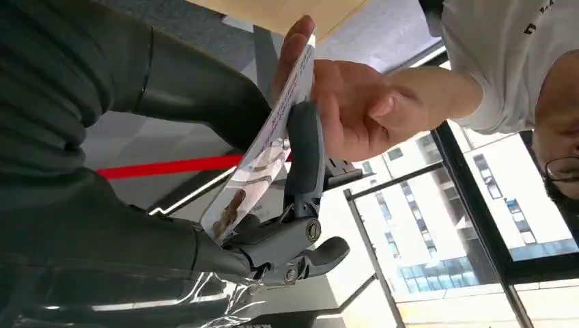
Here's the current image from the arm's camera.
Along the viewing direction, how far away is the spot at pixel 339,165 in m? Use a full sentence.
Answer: From the look of it, the spot at pixel 339,165 is 1.33 meters from the camera.
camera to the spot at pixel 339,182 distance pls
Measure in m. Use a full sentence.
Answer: From the viewpoint of this photo, the spot at pixel 339,182 is 1.25 meters away.
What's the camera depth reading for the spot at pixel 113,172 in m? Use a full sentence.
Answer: Seen from the camera, the spot at pixel 113,172 lies at a depth of 0.90 meters.
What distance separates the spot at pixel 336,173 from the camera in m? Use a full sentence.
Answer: From the lens, the spot at pixel 336,173 is about 1.28 meters away.
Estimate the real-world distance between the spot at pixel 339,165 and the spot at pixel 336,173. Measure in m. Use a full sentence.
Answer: From the spot at pixel 339,165 to the spot at pixel 336,173 it is 0.06 meters.
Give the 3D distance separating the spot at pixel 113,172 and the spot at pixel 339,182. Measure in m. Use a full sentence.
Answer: Measured point to point, the spot at pixel 113,172 and the spot at pixel 339,182 are 0.83 meters apart.
